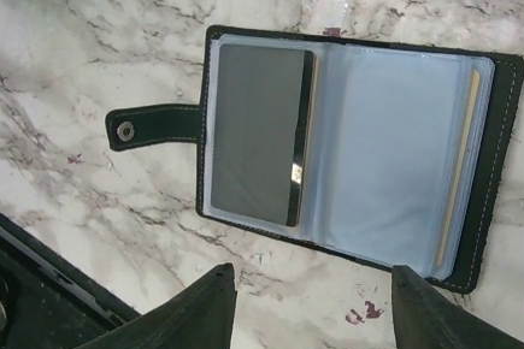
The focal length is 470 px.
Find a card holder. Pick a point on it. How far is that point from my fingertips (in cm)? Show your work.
Where the fingertips would meet: pixel (311, 277), depth ≈ 14.9 cm
Card holder: pixel (392, 169), depth ≈ 20.9 cm
Ahead = object depth - fingertip depth = 20.9 - 14.9 = 6.0 cm
Right of the fingertips ≈ 3.3 cm
Down from the fingertips ≈ -4.0 cm
Distance = sqrt(ahead^2 + right^2 + down^2) = sqrt(6.0^2 + 3.3^2 + (-4.0)^2) = 7.9 cm
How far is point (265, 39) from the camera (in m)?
0.228
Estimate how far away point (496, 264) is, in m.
0.210
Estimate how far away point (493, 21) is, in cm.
19.1
